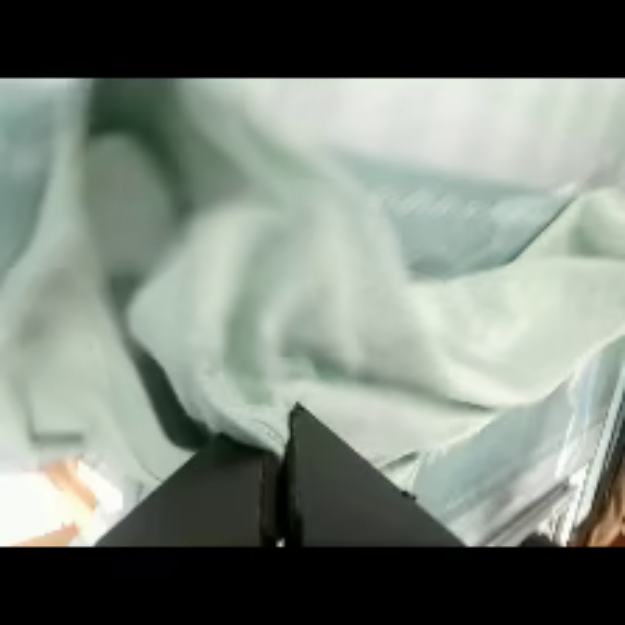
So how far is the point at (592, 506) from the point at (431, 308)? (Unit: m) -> The distance is about 0.687 m.
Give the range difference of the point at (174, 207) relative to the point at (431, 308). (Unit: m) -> Estimated -0.167 m.
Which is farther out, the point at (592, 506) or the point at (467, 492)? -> The point at (592, 506) is the farther one.
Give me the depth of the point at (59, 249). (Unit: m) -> 0.206 m from the camera.
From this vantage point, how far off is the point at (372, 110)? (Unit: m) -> 0.300 m, roughly.
